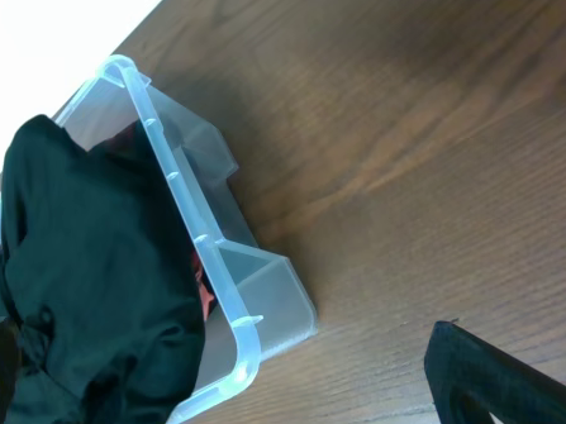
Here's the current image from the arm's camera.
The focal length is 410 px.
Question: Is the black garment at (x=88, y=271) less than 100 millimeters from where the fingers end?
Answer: no

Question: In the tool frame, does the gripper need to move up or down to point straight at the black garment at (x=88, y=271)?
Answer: down

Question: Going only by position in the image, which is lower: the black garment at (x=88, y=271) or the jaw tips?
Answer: the jaw tips

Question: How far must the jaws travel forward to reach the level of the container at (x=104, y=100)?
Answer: 0.27 meters

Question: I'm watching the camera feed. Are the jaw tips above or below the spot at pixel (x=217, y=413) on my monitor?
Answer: above

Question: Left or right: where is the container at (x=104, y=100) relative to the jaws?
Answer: left

